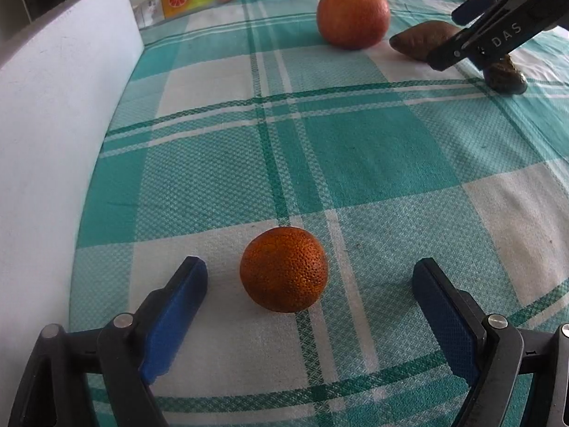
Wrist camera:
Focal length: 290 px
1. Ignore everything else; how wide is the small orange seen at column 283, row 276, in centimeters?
3.2 cm
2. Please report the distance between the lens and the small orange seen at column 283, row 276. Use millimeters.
91 mm
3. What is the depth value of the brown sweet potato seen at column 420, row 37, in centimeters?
20.4 cm
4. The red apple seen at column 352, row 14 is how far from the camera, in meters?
0.208 m
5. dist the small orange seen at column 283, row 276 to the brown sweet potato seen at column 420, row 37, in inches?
8.5 in
